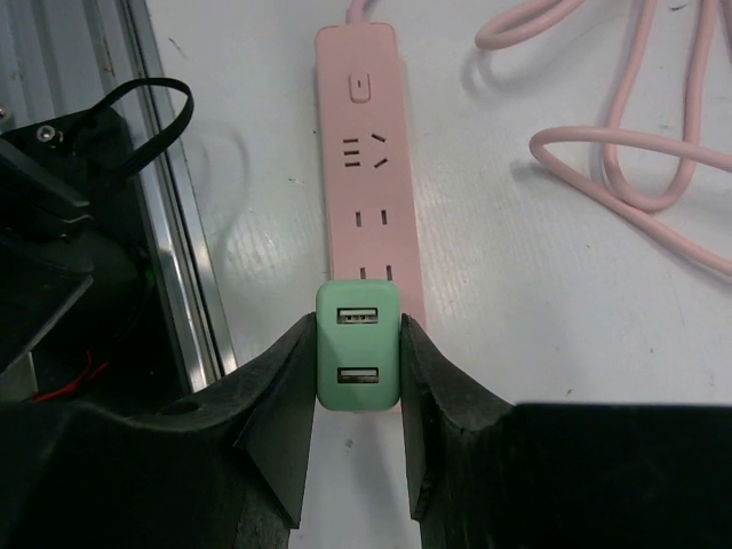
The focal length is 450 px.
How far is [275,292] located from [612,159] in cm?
19.8

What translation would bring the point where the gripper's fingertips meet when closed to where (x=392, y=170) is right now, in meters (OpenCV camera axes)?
(0.014, -0.069, 0.077)

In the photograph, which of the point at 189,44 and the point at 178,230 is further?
the point at 189,44

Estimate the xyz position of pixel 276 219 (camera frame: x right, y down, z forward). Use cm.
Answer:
(-5.5, -3.0, 25.0)

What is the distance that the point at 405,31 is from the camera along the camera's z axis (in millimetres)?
269

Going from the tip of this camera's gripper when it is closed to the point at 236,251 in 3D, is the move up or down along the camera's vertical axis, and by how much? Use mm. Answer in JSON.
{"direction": "up", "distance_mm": 30}

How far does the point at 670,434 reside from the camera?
34mm

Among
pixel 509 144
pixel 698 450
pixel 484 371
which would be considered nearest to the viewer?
pixel 698 450

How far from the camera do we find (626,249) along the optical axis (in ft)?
0.813

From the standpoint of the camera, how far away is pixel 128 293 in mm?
222

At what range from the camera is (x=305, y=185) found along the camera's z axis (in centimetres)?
25.3

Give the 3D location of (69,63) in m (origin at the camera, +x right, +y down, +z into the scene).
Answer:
(-0.181, -0.124, 0.263)

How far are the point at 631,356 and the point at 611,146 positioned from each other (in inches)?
4.51

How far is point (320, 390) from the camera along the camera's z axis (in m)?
0.087

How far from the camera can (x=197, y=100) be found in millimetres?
261

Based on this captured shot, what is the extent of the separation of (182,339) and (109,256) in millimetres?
54

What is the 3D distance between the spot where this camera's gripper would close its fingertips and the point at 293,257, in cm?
10.8

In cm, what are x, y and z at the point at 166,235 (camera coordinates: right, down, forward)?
(-11.3, -2.0, 24.1)

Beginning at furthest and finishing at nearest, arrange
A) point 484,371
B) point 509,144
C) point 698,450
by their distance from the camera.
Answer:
point 509,144 → point 484,371 → point 698,450

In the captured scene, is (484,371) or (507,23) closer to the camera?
(484,371)

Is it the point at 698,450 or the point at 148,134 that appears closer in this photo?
the point at 698,450

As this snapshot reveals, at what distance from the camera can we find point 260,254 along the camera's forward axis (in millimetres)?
247

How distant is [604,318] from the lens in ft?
0.793

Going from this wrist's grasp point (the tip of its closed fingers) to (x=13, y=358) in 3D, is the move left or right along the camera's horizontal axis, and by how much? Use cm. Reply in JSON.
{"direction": "left", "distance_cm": 10.7}

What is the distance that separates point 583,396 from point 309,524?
208 mm

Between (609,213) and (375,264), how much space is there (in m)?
0.139

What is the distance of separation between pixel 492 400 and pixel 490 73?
23.9 centimetres
